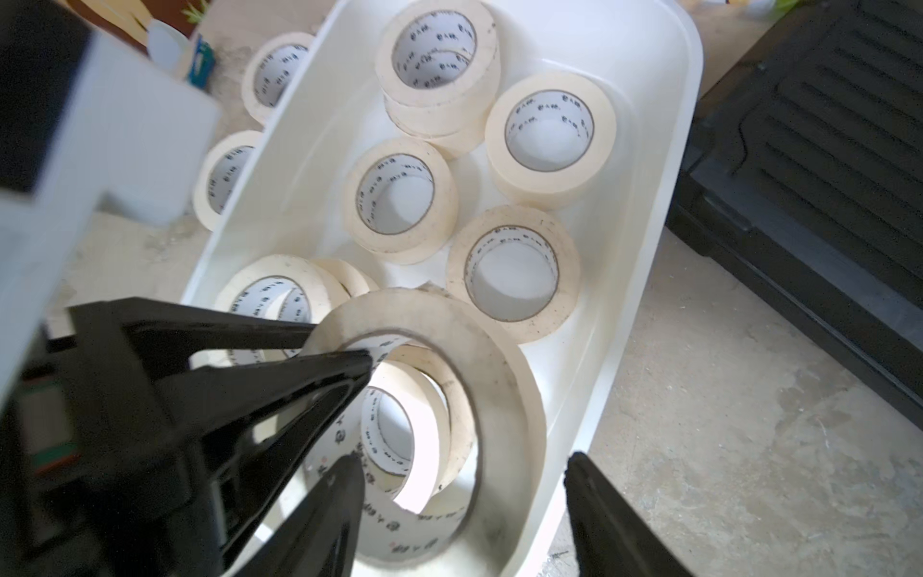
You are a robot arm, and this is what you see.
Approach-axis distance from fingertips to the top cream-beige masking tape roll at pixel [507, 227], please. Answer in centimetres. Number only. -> 22.0
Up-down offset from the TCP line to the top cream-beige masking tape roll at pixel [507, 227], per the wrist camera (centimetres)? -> up: 0.4
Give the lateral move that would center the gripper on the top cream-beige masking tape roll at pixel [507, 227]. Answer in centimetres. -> right: 4.1
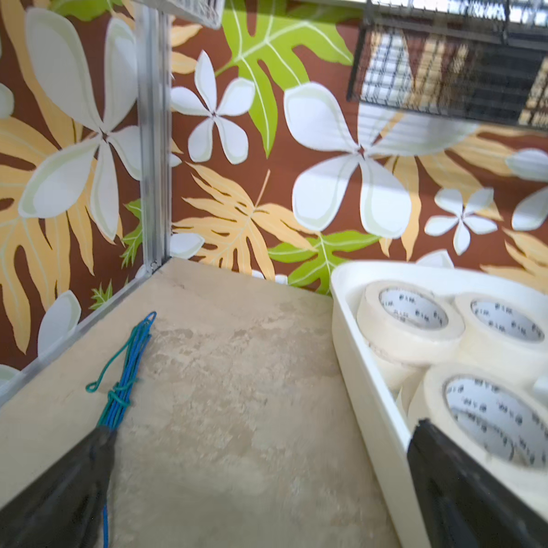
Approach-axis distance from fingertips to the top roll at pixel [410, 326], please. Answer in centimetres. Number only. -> 19.5
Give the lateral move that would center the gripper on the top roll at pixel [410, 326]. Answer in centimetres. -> right: 14.7
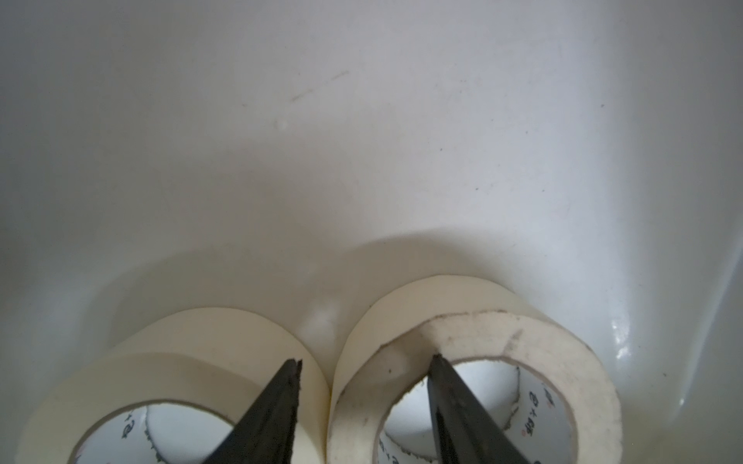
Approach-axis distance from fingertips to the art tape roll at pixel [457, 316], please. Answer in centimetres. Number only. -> 0.5
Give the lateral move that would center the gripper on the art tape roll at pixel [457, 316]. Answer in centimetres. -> right: 3.1
